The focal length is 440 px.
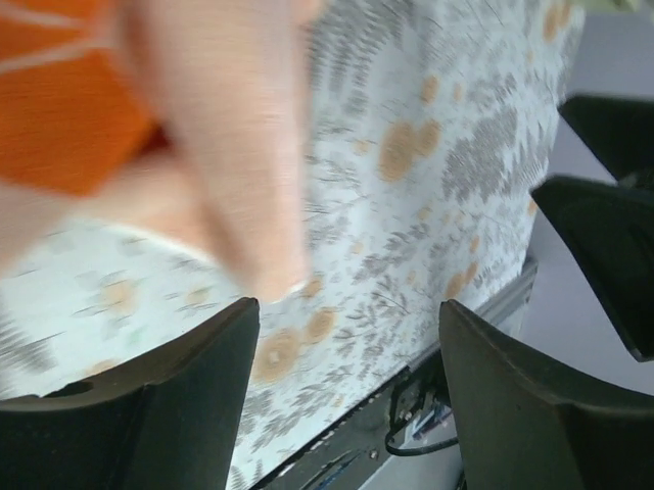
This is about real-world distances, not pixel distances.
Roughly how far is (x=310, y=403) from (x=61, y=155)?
27.5 cm

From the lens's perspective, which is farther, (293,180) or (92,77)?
(293,180)

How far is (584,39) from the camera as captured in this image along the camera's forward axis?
578 mm

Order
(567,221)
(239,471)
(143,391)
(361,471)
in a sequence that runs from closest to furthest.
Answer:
(143,391)
(567,221)
(239,471)
(361,471)

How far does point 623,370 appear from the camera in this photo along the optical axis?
2.222 feet

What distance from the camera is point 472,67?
1.232ft

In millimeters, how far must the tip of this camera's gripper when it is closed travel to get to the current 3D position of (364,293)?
219

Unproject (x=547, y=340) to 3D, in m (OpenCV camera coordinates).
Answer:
(0.389, 0.169, 0.749)

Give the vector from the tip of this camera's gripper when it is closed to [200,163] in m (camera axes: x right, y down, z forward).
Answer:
(-0.054, -0.051, 0.020)

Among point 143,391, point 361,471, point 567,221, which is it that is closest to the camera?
point 143,391

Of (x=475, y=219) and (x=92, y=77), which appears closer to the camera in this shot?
(x=92, y=77)

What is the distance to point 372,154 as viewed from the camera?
312 mm

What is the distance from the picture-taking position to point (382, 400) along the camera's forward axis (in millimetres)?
453

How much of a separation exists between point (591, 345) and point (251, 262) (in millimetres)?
702

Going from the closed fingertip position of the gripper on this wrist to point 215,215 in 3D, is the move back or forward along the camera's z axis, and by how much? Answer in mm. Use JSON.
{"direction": "forward", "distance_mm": 44}

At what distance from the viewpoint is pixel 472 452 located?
10.5 centimetres

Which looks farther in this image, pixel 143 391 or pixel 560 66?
pixel 560 66

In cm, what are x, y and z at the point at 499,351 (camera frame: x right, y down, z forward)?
(3.8, 2.3, 9.3)

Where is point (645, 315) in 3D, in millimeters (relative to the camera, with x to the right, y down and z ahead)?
(128, 29, 168)

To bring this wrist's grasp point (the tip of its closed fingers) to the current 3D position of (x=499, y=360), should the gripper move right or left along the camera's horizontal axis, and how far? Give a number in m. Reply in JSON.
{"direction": "right", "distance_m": 0.028}

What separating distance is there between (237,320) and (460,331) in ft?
0.202

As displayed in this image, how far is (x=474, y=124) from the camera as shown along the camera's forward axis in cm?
41.4

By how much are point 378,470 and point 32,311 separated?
1.444 ft

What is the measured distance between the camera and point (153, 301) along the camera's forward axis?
0.222m

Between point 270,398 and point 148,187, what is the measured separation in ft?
0.623

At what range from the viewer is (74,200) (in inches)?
6.11

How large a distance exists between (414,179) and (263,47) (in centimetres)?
23.9
